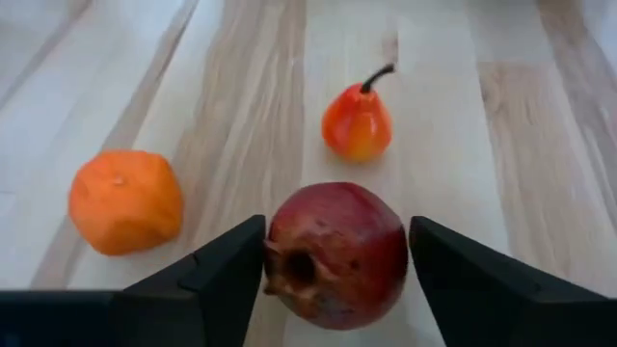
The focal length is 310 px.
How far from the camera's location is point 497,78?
0.17 metres

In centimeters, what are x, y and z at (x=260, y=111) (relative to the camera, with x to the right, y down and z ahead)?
(-2.5, -3.4, 16.4)

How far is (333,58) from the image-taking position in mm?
180

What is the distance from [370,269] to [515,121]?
0.12 metres

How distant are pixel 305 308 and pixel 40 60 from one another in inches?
8.74

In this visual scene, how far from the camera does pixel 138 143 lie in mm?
157

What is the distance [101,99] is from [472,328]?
7.82 inches

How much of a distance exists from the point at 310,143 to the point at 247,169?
0.03m

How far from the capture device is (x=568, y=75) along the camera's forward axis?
16.7cm

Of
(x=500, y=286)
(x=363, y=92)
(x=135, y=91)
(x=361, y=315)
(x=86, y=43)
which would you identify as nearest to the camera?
(x=500, y=286)

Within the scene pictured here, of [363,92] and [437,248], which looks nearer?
[437,248]

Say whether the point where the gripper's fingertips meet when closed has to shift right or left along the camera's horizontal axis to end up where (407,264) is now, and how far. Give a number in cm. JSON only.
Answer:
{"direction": "right", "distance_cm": 2.0}

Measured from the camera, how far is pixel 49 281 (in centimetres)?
12.7

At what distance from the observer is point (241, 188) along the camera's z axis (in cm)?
14.3

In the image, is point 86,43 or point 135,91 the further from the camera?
point 86,43

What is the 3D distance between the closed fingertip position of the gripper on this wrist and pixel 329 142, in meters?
0.04

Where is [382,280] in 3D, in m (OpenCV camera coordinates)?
(0.020, 0.028, 0.085)

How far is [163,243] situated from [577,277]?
0.535 feet

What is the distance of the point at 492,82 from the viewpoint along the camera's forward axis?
0.547 ft

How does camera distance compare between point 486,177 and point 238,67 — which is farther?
point 238,67

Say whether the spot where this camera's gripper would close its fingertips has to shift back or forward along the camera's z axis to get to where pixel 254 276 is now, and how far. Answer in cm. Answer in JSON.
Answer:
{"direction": "back", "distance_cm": 1.8}

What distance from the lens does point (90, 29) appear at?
0.20m

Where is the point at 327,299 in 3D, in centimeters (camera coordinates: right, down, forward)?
(0.5, 3.2, 8.1)

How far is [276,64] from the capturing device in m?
0.18

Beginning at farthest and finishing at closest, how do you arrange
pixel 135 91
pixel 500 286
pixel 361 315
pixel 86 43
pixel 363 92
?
pixel 86 43, pixel 135 91, pixel 363 92, pixel 361 315, pixel 500 286

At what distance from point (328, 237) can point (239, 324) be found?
0.03 m

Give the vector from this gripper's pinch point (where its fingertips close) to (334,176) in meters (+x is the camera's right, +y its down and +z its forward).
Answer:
(0.001, -0.018, 0.034)
